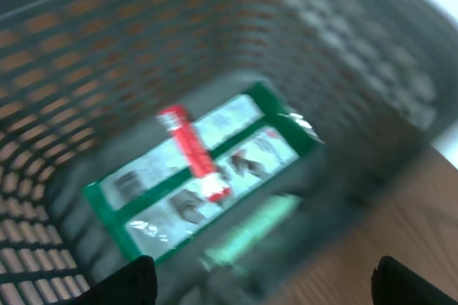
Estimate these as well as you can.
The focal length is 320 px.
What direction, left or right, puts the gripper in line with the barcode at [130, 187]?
left
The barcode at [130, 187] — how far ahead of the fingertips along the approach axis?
28.8 cm
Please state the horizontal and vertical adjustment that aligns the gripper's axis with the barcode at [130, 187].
left by 17.4 cm / down by 14.1 cm
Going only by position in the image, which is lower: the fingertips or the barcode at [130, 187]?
the fingertips
